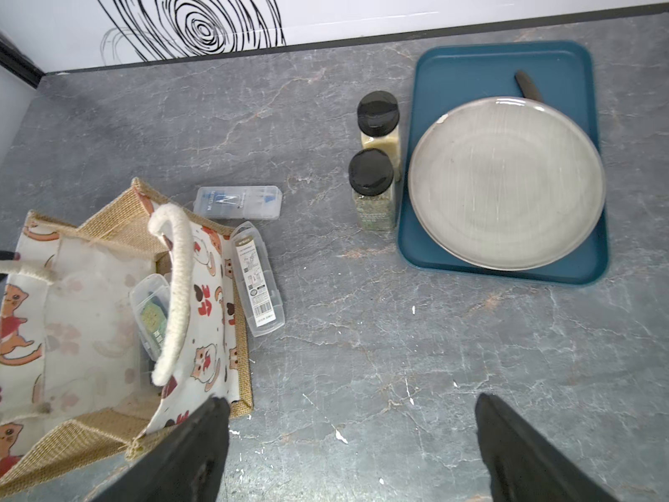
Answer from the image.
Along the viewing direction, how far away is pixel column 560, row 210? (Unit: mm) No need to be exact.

294 mm.

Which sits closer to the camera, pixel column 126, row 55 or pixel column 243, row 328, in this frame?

Pixel column 243, row 328.

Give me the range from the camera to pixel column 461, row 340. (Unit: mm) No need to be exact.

299 mm.

